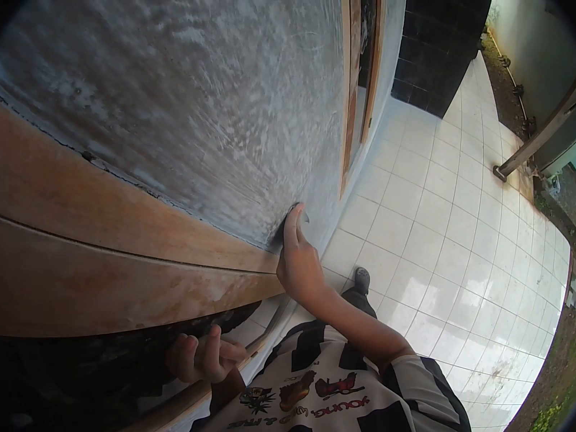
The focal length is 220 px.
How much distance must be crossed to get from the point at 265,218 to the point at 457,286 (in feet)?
5.754

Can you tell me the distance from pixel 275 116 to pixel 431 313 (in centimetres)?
171.7

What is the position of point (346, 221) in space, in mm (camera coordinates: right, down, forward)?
(431, 38, 1606)

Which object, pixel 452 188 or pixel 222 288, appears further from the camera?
pixel 452 188

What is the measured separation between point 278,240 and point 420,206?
1.547 metres

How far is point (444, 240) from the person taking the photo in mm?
1414

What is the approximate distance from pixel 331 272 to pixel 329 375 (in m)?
1.246

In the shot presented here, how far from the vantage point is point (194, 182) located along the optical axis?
0.153 m

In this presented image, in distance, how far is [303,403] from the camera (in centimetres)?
22.6

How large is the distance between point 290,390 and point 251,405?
7.5cm

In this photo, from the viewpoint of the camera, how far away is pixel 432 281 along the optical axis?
1.349m

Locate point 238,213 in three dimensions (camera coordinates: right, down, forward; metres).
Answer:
(-0.054, -0.003, 0.235)

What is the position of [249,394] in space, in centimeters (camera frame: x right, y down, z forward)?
(-7.0, 32.8, 30.5)

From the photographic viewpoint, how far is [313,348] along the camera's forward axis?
1.357ft

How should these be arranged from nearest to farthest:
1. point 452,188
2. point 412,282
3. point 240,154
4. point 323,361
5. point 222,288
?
point 240,154 → point 222,288 → point 323,361 → point 412,282 → point 452,188

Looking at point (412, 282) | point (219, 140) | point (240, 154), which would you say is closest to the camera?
point (219, 140)

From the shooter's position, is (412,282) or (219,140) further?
(412,282)

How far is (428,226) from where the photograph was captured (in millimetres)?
1470

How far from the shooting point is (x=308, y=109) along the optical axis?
0.894 ft

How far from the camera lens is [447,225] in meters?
1.450

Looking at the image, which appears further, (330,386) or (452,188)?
(452,188)

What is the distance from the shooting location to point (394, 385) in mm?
238

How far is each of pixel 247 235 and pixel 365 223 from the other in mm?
1433
